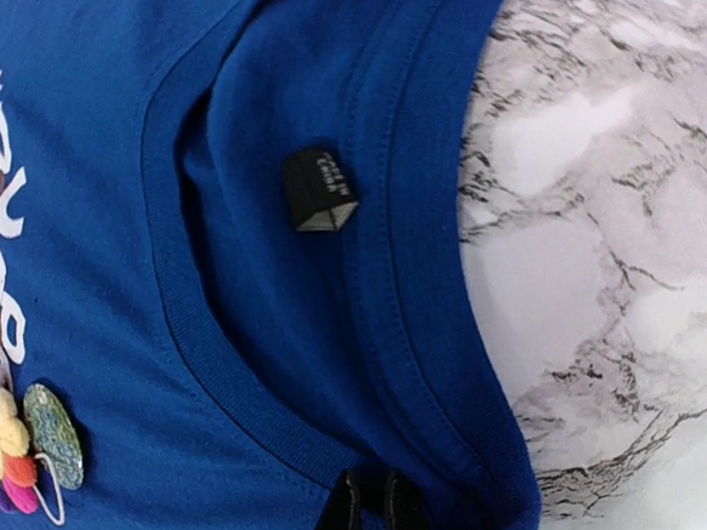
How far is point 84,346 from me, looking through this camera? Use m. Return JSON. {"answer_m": 0.113}
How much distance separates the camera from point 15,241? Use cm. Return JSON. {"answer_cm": 12.3}
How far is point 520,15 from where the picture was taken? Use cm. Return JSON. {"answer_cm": 8.4}
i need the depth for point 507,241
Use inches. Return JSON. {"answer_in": 3.4}
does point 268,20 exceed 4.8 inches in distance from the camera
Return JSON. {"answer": false}
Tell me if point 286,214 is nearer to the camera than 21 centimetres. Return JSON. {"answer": true}
